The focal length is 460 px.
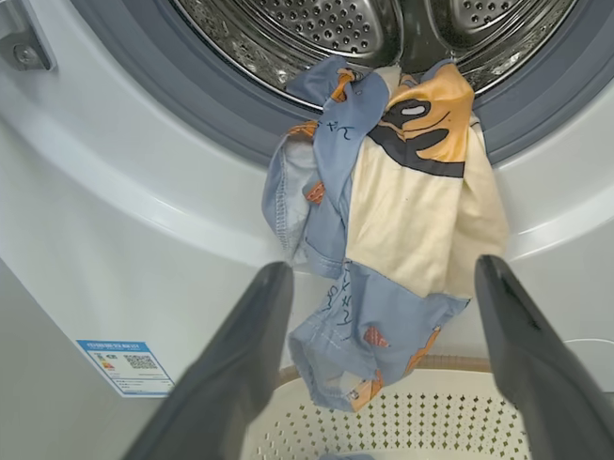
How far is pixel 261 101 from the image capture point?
1.072 ft

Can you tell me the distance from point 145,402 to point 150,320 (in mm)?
177

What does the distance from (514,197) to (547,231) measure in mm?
35

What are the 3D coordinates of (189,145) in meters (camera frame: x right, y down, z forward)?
(-0.071, -0.052, 0.299)

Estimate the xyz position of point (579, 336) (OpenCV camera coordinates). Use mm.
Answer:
(232, 94, 369)

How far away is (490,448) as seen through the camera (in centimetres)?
43.0

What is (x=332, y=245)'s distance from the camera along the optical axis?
0.904 feet

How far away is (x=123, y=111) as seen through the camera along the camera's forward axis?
28.7 cm

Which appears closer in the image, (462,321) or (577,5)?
(577,5)

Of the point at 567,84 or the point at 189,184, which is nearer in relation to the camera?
the point at 567,84

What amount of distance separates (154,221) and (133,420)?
29.7cm

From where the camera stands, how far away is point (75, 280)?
38.0cm

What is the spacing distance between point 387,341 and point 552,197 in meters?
0.144

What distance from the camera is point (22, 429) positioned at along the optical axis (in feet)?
1.769

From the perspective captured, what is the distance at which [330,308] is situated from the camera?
0.274 meters

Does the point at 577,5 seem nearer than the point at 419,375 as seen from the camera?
Yes

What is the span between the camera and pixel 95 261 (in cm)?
36.1

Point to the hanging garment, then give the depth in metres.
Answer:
[398, 210], 0.263 metres
